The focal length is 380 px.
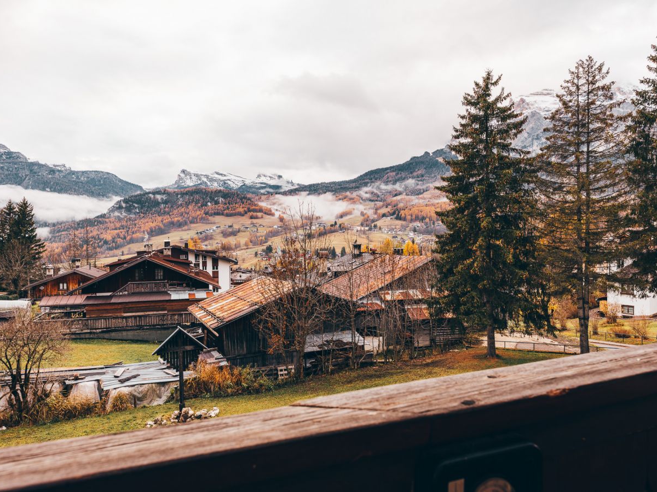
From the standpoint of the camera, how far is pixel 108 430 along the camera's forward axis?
15.2m

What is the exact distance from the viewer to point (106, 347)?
30.6 m

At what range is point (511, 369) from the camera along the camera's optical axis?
123 cm

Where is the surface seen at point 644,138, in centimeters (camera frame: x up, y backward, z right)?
(603, -2122, 1774)

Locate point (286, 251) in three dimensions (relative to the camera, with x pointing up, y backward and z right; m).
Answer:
(-0.28, -20.42, -2.23)

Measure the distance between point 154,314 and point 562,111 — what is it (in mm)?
35490

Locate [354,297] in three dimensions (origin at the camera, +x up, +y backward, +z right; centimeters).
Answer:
(-351, -2617, 179)

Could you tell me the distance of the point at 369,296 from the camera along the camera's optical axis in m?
28.4

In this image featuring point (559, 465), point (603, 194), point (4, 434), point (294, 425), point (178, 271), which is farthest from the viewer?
point (178, 271)

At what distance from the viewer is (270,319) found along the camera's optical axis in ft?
67.1

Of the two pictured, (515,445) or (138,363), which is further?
(138,363)

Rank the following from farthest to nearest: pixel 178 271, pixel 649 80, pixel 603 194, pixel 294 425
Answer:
pixel 178 271, pixel 603 194, pixel 649 80, pixel 294 425

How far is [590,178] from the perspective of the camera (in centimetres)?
2297

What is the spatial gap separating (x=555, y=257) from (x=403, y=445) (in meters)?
25.6

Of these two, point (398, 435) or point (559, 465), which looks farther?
point (559, 465)

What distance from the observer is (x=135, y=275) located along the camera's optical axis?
124ft

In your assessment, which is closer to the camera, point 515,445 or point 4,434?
point 515,445

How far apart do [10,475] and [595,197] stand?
29580 millimetres

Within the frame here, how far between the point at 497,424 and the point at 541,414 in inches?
6.2

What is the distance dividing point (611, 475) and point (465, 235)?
2360 centimetres

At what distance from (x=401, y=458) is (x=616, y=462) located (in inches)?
30.8

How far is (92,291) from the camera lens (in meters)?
37.3

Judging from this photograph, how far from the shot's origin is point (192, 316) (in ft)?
114
